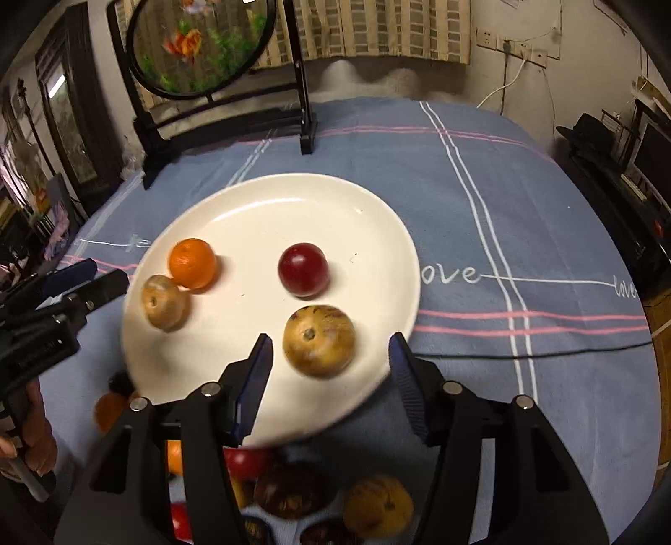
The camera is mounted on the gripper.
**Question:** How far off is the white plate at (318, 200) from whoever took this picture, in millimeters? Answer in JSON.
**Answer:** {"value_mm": 249}

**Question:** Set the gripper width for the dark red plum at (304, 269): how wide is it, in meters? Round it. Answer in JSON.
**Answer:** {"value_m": 0.04}

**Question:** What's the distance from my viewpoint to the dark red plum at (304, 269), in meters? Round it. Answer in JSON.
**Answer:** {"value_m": 0.18}

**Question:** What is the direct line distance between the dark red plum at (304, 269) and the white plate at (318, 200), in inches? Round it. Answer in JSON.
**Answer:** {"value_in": 4}

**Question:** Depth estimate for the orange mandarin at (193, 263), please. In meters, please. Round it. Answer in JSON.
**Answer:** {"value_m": 0.19}

